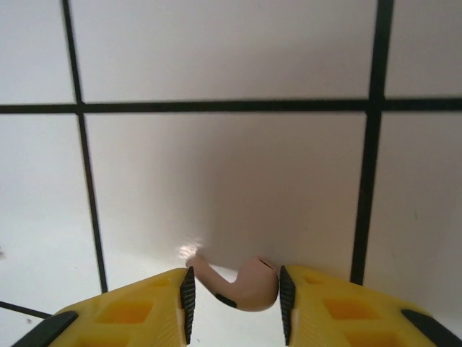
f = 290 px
Measured left/right from the fingertips, the pale pink earbud sits 0.5 cm right.
In the gripper frame, the pale pink earbud's up/down displacement from the approach line is 0.4 cm down.
